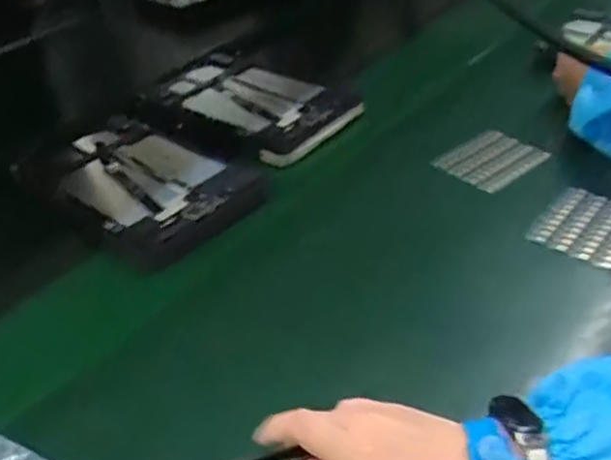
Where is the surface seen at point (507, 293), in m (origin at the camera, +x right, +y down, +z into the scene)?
(0.268, 0.085, 0.912)

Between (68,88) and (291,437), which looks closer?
(291,437)

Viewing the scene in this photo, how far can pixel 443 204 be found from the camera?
0.790 metres

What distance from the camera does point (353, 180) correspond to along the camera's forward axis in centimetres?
77.0

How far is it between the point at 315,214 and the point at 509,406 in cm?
44.3

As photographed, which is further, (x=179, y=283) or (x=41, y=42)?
(x=41, y=42)

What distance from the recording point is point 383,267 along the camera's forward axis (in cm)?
89.8

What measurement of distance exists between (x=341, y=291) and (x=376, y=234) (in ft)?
0.379

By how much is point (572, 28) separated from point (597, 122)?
0.166m

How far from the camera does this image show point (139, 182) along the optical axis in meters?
0.686

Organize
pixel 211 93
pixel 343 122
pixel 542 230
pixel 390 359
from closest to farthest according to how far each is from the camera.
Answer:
pixel 542 230
pixel 343 122
pixel 211 93
pixel 390 359

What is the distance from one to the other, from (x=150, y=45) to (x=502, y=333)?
784mm

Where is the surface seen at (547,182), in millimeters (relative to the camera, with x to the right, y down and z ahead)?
(249, -49, 707)

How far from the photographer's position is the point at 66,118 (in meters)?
1.163

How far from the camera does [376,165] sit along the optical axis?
743mm

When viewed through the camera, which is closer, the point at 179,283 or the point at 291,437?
the point at 291,437

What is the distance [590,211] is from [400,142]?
192mm

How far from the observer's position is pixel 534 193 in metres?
0.732

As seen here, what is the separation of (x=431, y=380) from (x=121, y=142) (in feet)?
1.985

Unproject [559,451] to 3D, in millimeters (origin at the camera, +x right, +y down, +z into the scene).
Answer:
(137, 119, 368)

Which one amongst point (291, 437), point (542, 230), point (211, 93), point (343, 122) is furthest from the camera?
point (211, 93)

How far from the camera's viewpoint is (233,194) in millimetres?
658

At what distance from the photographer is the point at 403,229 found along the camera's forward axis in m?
0.842
